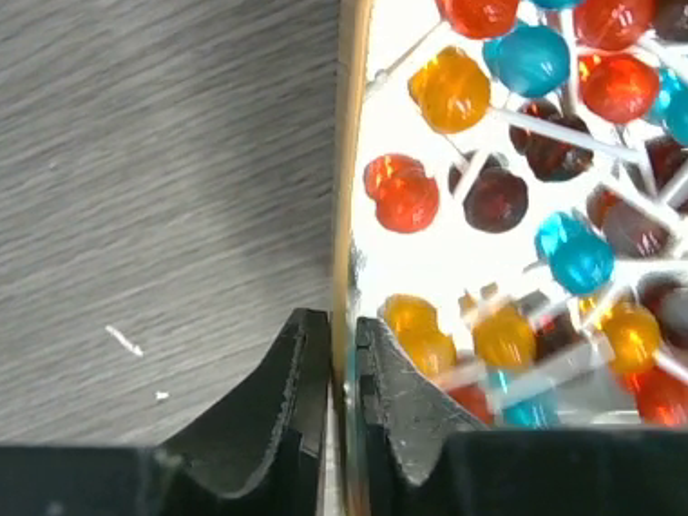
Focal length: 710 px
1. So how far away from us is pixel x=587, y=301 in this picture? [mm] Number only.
160
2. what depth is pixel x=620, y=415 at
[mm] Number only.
168
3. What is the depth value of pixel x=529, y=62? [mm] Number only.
132
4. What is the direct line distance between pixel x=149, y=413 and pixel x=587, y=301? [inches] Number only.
4.3
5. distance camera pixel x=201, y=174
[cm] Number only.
15.4
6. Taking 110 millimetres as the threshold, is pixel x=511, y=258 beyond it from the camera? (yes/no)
yes
